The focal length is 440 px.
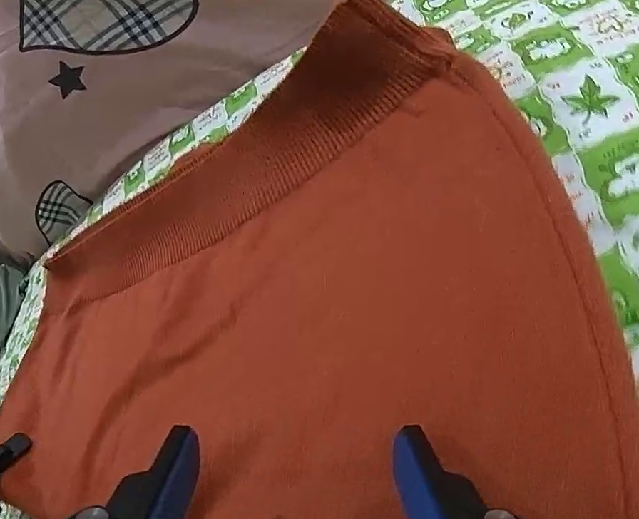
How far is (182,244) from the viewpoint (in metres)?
0.30

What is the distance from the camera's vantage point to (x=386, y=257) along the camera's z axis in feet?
0.59

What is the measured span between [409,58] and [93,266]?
0.30 m

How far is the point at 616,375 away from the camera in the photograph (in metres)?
0.10

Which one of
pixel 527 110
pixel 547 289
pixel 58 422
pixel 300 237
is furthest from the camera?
pixel 58 422

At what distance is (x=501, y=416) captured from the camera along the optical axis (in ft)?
0.38

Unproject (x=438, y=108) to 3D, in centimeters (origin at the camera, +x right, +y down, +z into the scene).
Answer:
(5.7, -7.3, 19.7)

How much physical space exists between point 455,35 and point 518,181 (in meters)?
0.16

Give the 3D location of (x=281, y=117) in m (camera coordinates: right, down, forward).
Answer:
(-0.021, -0.082, 0.244)

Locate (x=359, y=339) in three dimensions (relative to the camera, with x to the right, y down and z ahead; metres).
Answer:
(0.015, 0.031, 0.168)

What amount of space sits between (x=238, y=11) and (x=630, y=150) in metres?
0.34

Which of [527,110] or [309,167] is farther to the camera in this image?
[309,167]

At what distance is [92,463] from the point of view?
231mm

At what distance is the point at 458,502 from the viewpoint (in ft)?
0.26

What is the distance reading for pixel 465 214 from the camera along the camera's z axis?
16.3cm

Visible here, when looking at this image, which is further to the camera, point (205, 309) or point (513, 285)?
point (205, 309)

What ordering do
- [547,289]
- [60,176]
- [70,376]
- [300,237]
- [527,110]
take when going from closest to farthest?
1. [547,289]
2. [527,110]
3. [300,237]
4. [70,376]
5. [60,176]

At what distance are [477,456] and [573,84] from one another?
0.17m

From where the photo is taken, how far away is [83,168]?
18.91 inches

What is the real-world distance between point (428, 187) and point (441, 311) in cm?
5.9

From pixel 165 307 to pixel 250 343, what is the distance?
0.319 feet

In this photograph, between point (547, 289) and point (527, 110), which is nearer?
point (547, 289)

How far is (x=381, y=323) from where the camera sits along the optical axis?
0.17 metres
